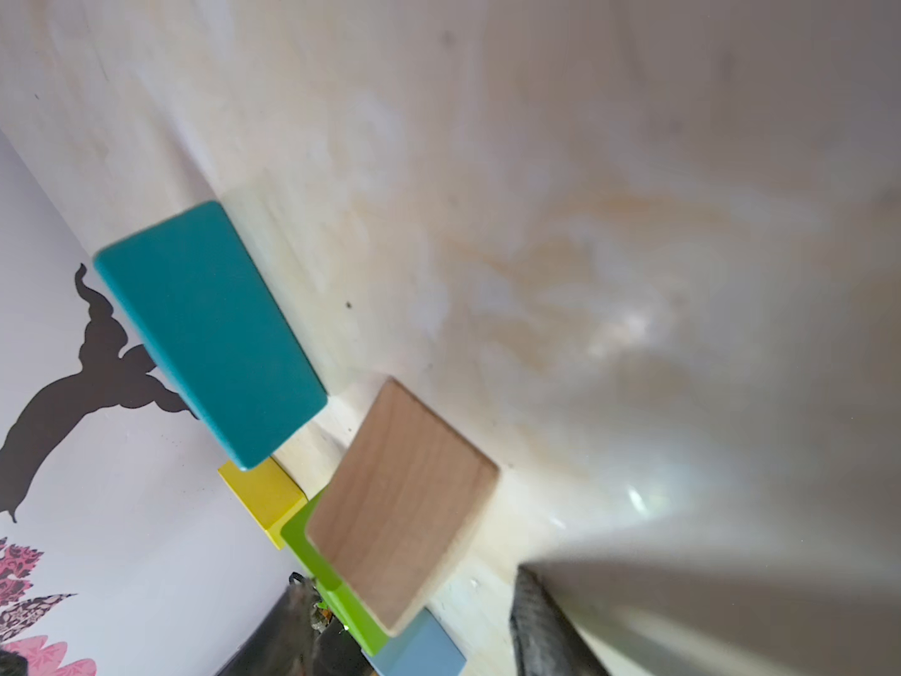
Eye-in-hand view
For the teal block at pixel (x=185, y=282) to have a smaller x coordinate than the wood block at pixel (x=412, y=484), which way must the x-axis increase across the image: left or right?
right
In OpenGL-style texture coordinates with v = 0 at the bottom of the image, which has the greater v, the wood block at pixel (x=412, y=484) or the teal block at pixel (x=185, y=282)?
the teal block
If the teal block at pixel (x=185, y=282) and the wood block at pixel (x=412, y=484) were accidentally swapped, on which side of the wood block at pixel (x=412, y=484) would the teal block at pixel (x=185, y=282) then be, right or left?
right
